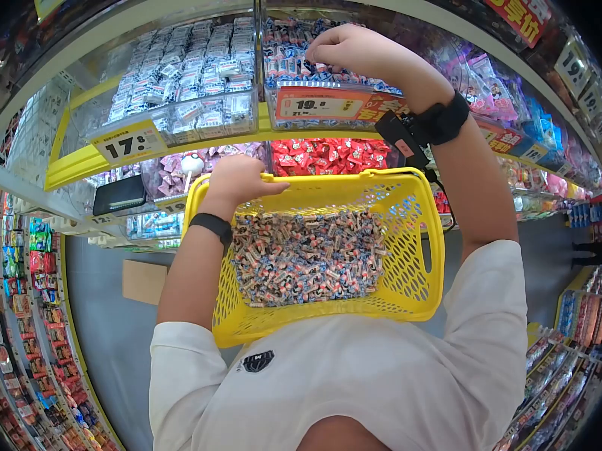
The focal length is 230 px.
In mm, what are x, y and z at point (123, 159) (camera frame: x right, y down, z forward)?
(-238, -92, 234)

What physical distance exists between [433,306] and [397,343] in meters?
0.243

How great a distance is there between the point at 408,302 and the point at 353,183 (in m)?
0.297

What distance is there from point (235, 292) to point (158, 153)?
0.395 metres

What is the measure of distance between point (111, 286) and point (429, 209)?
5.502 ft

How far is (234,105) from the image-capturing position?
242 mm

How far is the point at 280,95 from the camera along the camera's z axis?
0.207 meters

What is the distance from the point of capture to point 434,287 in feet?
1.343

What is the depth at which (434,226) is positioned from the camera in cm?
41.9

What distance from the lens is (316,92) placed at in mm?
207

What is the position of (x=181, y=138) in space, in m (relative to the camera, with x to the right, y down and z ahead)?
(-0.159, -0.119, 0.266)

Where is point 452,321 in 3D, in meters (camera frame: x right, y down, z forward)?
(0.175, 0.107, 0.204)

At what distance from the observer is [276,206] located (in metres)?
0.500

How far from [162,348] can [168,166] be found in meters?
0.358

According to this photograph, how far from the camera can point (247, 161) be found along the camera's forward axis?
365mm

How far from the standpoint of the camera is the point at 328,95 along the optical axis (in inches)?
8.34

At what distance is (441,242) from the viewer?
0.409 meters
